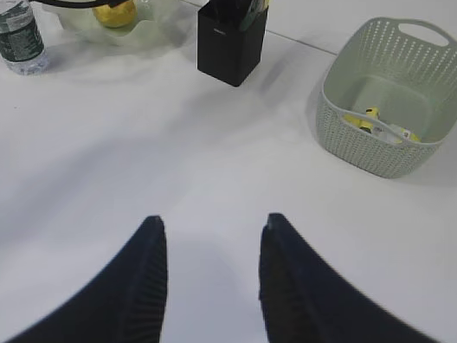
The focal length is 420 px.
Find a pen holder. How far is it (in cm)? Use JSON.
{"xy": [229, 52], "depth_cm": 58.8}
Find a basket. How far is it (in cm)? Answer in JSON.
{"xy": [416, 80], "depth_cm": 61.8}
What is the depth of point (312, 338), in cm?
6.9
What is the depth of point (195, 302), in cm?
43.1
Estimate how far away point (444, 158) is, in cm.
55.6
